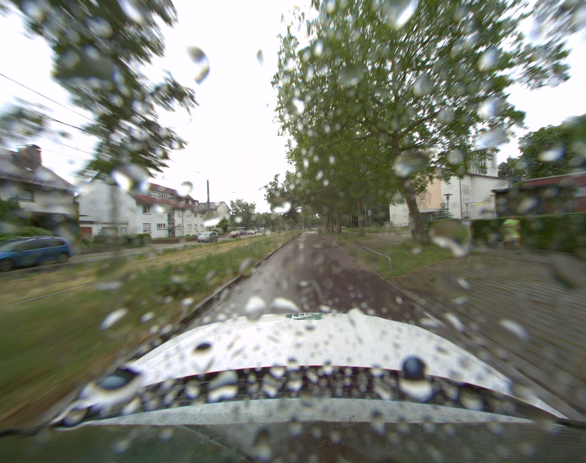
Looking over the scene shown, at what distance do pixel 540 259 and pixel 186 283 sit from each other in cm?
1056

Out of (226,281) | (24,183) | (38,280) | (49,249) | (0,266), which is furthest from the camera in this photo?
(24,183)

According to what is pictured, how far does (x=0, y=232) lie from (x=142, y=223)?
1879cm

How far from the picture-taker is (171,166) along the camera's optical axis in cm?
448

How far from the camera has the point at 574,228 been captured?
779 cm

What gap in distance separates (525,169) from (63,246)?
54637mm

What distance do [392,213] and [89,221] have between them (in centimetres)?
7009

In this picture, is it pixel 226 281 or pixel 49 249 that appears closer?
pixel 226 281

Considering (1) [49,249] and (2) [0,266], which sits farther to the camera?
(1) [49,249]

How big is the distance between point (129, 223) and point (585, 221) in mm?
42630

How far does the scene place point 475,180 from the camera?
171 ft

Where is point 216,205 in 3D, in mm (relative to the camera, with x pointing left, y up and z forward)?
(25849, 8602, 78219)

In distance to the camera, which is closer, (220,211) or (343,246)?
(343,246)

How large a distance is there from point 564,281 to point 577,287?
488 mm

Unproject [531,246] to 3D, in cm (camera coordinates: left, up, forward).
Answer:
(-1020, -62, 947)

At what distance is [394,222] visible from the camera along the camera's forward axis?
2742 inches

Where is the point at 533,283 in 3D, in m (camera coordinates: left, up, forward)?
(-5.36, -1.15, 4.97)

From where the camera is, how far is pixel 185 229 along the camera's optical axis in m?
46.5

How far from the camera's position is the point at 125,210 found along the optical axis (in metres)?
33.9

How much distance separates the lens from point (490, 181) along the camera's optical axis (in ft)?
163

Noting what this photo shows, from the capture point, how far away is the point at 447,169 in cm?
1275

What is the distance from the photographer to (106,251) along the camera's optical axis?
23035mm

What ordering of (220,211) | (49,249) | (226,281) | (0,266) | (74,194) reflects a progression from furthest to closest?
(220,211)
(74,194)
(49,249)
(0,266)
(226,281)
